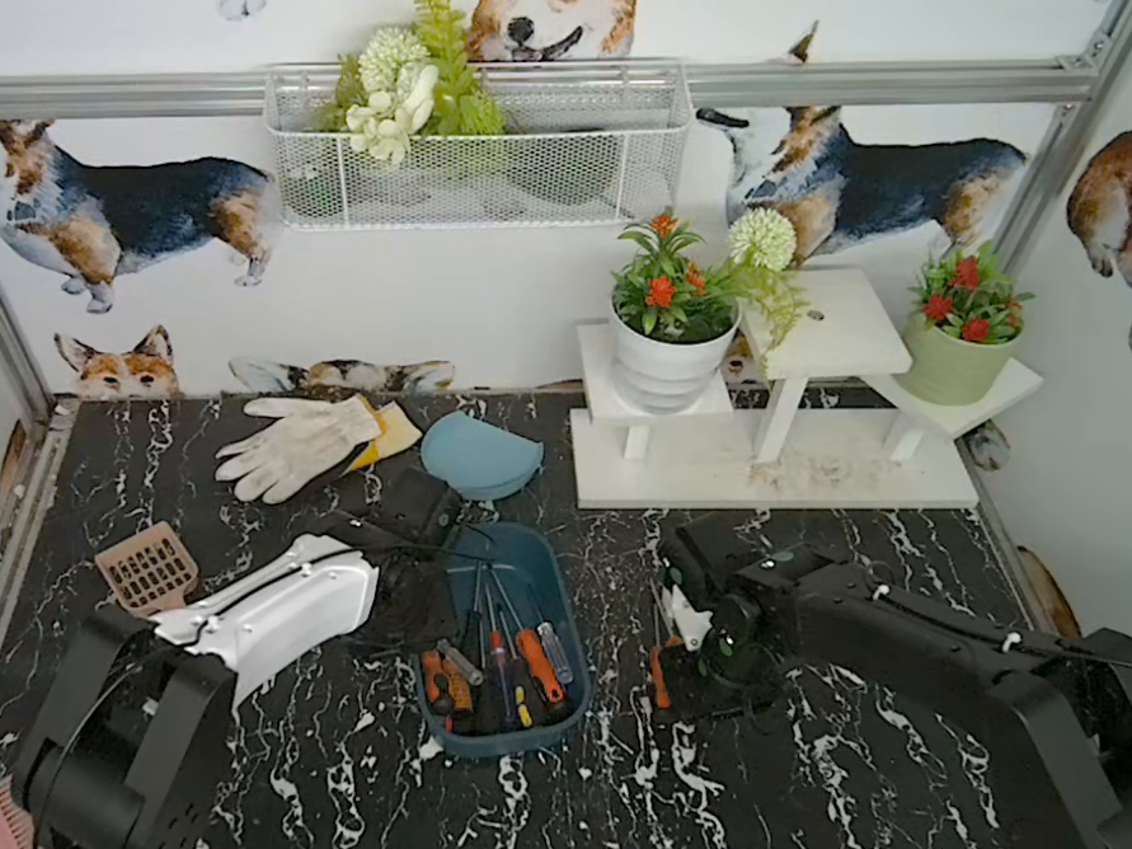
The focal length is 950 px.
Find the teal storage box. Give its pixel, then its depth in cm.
(538, 576), 101.7 cm
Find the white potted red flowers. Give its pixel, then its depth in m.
(673, 331), 0.956 m
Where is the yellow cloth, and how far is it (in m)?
(394, 432), 1.191 m
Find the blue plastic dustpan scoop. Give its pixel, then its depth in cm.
(477, 459), 117.5 cm
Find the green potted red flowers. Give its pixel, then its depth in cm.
(964, 334), 94.1 cm
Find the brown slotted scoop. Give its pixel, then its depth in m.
(151, 571), 1.072 m
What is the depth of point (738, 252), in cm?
91.8
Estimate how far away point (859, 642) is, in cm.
60.9
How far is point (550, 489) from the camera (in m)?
1.142
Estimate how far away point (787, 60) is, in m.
0.952
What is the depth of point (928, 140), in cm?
102.4
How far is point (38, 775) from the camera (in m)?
0.515
